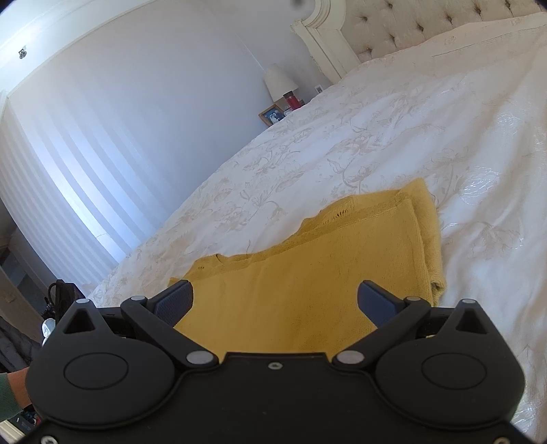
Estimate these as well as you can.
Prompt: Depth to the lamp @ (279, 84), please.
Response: 155.3 centimetres

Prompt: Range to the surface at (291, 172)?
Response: 51.2 centimetres

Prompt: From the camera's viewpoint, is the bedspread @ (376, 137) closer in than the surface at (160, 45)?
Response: Yes

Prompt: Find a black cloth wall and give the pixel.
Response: Black cloth wall not visible

